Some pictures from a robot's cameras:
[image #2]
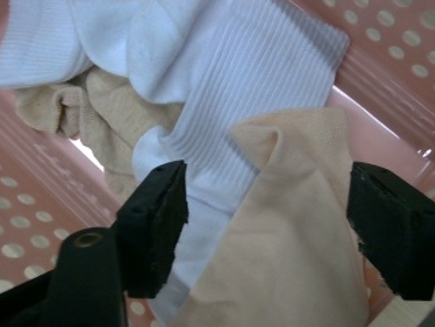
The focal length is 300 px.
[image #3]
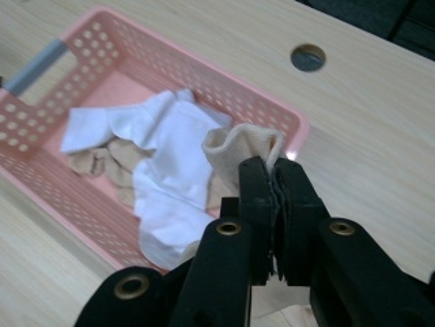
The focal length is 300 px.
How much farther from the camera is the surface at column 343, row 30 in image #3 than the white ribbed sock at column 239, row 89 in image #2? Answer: 254 mm
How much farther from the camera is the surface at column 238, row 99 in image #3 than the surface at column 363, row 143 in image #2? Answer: 162 mm
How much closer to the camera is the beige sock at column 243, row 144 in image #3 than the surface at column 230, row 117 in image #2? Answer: 26 mm
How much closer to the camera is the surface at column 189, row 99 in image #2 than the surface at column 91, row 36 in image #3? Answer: 219 mm
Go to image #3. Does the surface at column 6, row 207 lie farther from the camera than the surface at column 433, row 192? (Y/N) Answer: Y
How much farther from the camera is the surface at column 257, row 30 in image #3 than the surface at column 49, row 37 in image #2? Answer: 245 mm
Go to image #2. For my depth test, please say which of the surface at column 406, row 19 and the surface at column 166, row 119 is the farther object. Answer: the surface at column 166, row 119
